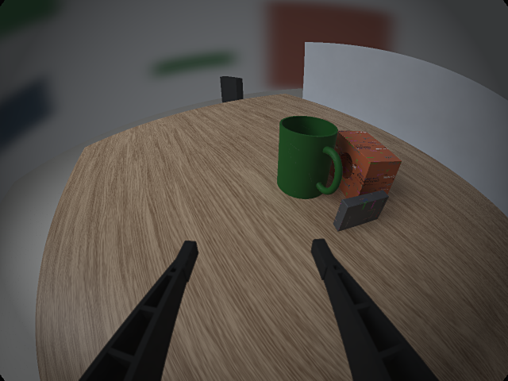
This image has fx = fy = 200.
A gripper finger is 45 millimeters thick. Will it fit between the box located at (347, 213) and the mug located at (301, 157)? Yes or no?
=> no
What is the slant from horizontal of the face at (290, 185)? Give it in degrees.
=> about 90°
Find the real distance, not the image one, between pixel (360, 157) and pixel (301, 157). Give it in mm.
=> about 84 millimeters
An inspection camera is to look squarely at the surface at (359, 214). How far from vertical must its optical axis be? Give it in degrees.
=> about 90°
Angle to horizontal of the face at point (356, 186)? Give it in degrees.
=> about 89°
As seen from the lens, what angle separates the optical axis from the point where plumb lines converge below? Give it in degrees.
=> about 50°
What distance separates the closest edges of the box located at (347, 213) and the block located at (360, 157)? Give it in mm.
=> about 14 millimeters
